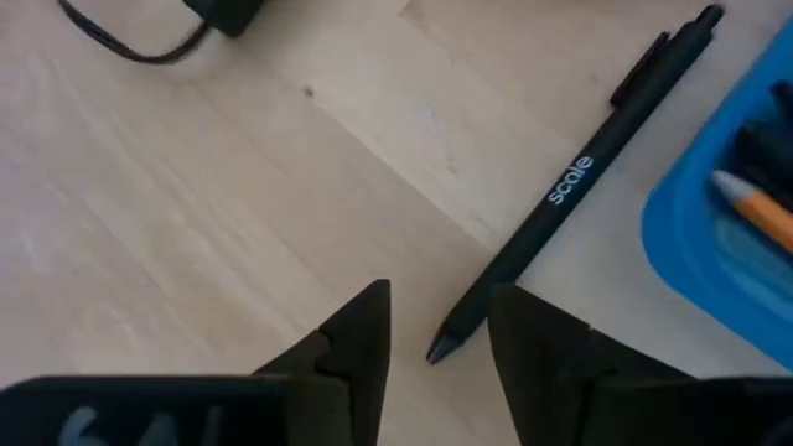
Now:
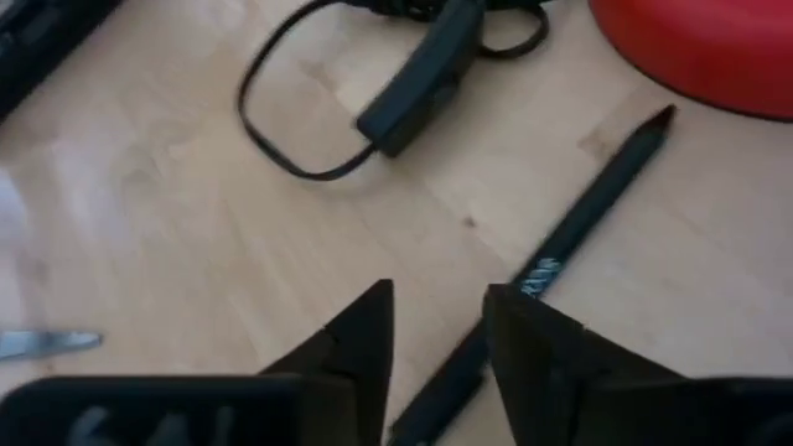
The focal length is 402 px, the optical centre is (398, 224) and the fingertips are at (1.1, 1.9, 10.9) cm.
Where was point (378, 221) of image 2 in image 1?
[227, 102]
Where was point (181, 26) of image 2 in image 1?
out of view
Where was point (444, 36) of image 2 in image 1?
out of view
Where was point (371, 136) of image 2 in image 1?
[200, 12]
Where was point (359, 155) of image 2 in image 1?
[195, 35]
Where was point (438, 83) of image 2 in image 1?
out of view
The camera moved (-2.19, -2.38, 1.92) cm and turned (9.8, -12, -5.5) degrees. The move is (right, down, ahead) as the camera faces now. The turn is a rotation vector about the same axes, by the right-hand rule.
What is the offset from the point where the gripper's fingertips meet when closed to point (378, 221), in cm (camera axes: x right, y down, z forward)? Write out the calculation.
In image 1: (227, 102)
Lens distortion: small
Without the rotation = (227, 102) rotated by (-9.8, 12, 5.5) degrees = (332, 169)
Parallax in y = 169 − 221 = -52 px
Pixels from centre = 169 − 224 = -55 px
Depth = (focal length × move down − pixels from centre × move ahead) / parallax = (402 × (-2.38) − (-55) × 1.92) / (-52) = (-956.76 − (-105.6)) / (-52) = -851.16 / (-52) = 16.4 cm
Right of the camera = (x − centre x) × depth / focal length = (378 − 398) × 16.4 / 402 = -0.8 cm
Down from the camera = (y − centre y) × depth / focal length = (221 − 224) × 16.4 / 402 = -0.1 cm
From the fingertips = (right, down, depth) − fingertips = (-0.8, -0.1, 16.4) − (1.1, 1.9, 10.9) = (-1.9, -2.0, 5.5) cm
If I closed now, would that point be between the fingertips? no
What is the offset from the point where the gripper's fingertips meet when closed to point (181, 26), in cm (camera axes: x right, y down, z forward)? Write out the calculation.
In image 1: out of view, so can't triangulate
Depth by eye ≈ 24.8 cm
Right of the camera ≈ -13.6 cm
Down from the camera ≈ -12.4 cm
From the fingertips = (right, down, depth) − fingertips = (-13.6, -12.4, 24.8) − (1.1, 1.9, 10.9) = (-14.7, -14.3, 13.9) cm
If I closed now, would that point be between the fingertips? no
